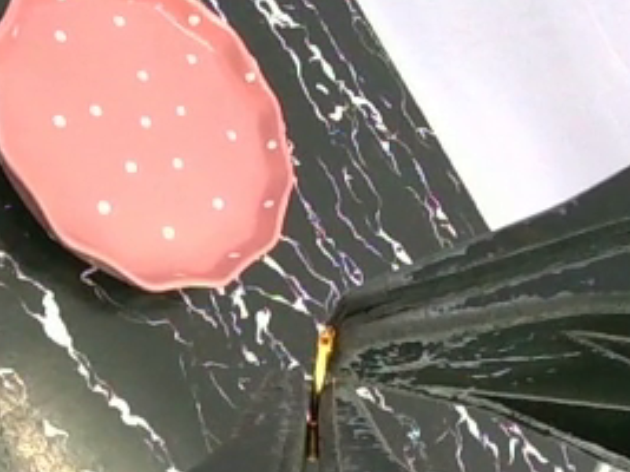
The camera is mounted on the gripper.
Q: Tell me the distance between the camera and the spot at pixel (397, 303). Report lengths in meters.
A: 0.145
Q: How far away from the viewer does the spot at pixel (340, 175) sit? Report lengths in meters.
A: 0.649
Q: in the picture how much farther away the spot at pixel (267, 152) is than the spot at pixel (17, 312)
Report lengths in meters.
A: 0.134
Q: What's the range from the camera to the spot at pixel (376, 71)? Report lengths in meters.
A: 0.720
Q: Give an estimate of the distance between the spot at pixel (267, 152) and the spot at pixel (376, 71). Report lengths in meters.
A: 0.177
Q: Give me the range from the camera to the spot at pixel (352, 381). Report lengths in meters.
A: 0.146
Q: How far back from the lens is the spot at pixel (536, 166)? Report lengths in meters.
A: 0.790
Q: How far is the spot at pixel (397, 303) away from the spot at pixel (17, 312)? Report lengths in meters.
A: 0.340
